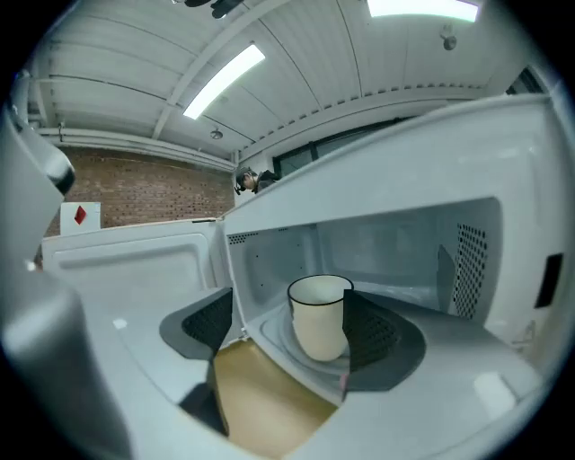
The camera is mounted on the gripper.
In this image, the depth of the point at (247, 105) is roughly 5.3ft.
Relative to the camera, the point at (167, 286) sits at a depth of 0.5ft.
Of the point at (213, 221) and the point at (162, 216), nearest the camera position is the point at (213, 221).
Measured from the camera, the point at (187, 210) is 7.3ft away.
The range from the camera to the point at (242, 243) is 0.8ft.
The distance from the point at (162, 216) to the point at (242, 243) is 8.5ft.
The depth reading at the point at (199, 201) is 8.1ft.
